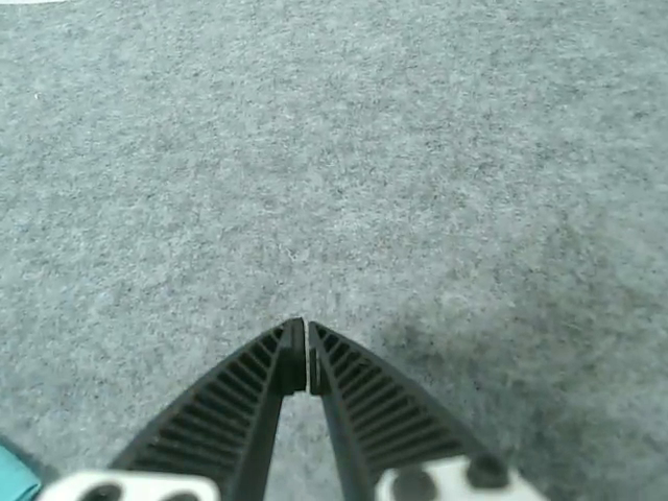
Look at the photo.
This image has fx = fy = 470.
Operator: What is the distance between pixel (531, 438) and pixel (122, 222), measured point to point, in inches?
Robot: 7 inches
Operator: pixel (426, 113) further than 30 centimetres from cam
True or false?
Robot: False
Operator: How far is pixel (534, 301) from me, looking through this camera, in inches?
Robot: 7 inches
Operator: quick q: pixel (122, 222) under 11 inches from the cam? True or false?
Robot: True
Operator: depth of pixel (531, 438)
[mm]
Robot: 155 millimetres
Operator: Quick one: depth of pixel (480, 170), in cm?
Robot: 19 centimetres
